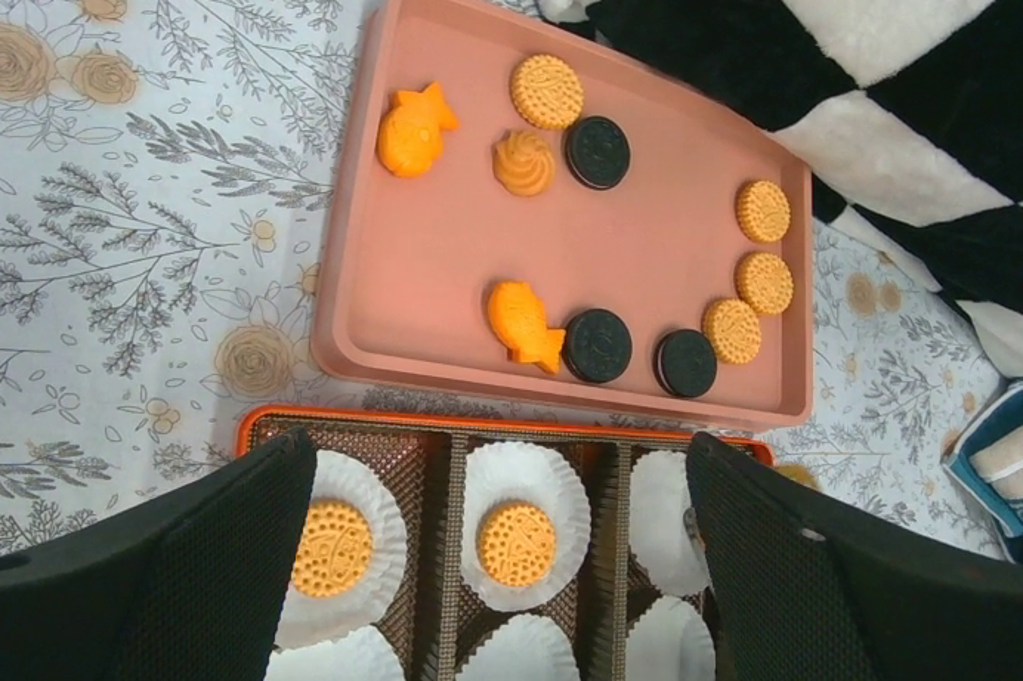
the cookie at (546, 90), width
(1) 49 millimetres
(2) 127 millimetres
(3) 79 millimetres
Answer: 1
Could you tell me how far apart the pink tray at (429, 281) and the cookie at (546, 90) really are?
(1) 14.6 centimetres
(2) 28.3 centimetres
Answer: 1
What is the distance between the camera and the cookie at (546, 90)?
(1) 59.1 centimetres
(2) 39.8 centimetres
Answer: 2
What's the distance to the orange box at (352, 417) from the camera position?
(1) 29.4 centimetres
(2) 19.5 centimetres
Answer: 1
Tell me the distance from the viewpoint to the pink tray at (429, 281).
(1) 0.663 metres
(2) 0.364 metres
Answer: 2
